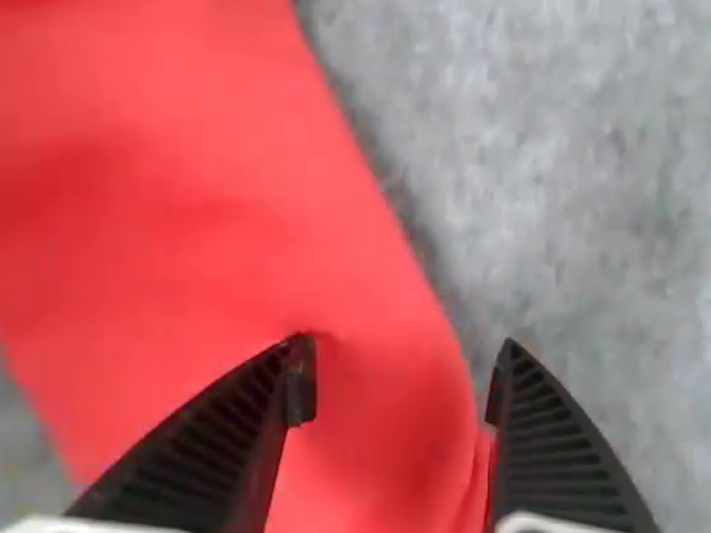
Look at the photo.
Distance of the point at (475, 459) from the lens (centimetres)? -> roughly 15.2 cm
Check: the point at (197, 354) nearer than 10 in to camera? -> yes
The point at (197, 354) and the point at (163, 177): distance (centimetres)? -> roughly 4.4 cm
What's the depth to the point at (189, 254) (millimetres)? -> roughly 138 mm
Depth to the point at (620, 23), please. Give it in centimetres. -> roughly 14.5 cm
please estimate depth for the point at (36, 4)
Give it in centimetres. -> roughly 12.4 cm
